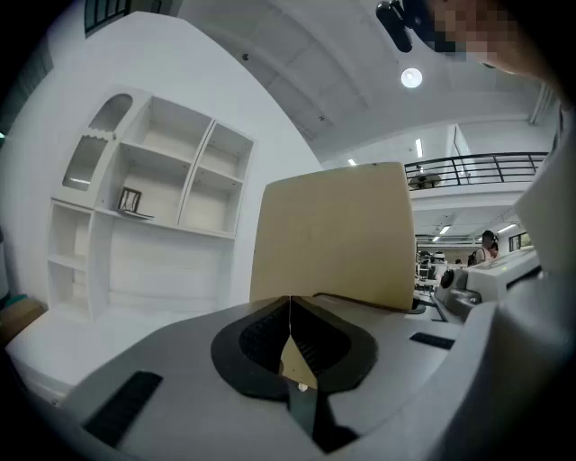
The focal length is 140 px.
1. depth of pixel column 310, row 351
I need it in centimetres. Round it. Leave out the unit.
8
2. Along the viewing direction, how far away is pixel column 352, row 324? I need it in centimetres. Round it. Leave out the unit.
6
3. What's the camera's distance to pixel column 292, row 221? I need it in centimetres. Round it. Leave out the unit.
14
